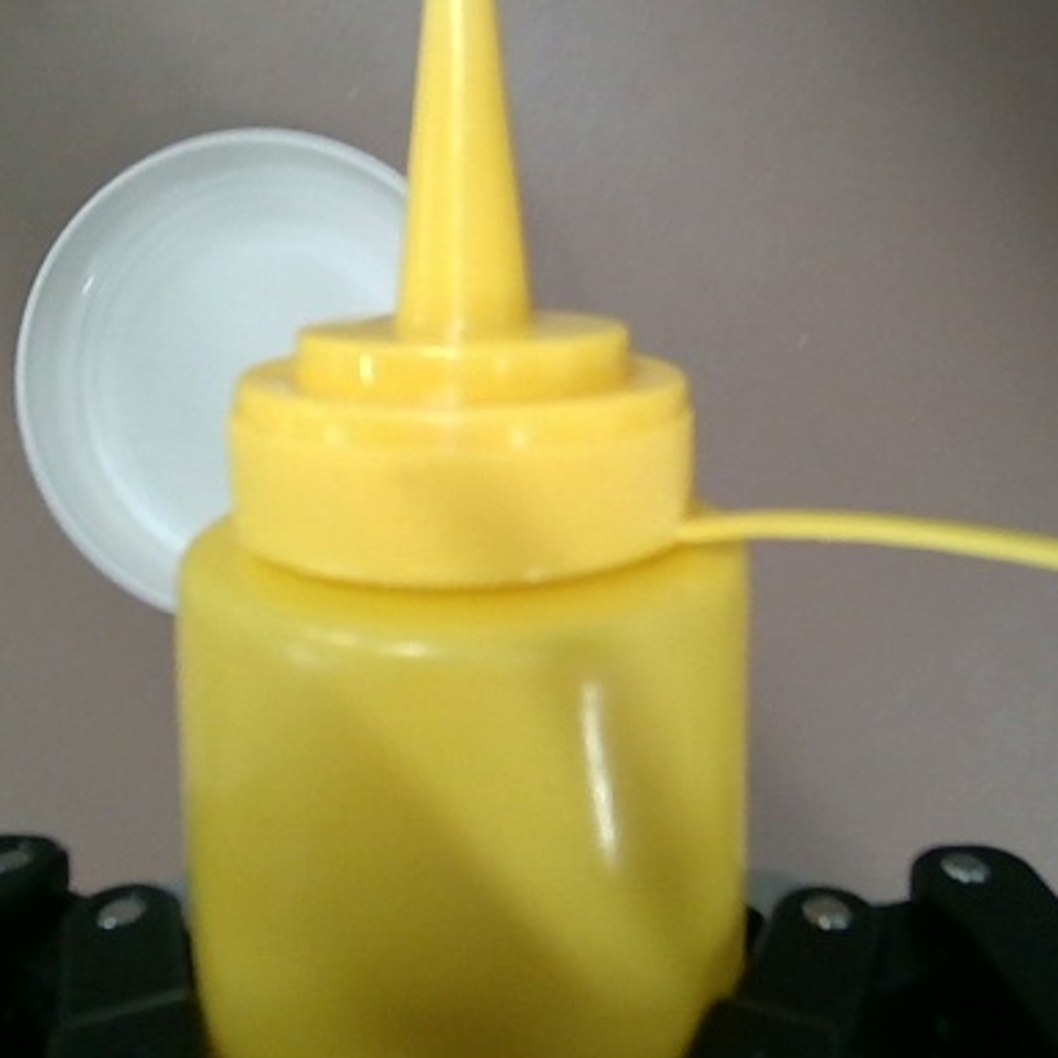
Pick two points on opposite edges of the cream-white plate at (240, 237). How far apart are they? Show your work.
Real size ≈ 18.9 cm
Opposite edges: (50, 510), (323, 138)
Apparent size = √((323 - 50)² + (510 - 138)²) = 461 px
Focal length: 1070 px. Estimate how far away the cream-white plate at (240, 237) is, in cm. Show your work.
Depth = focal length × real size / apparent size = 1070 × 18.9 / 461 = 43.9 cm
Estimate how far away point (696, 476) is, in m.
0.445
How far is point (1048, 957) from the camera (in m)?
0.091
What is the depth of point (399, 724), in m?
0.083
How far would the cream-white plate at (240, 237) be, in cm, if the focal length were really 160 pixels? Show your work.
Depth = focal length × real size / apparent size = 160 × 18.9 / 461 = 6.6 cm
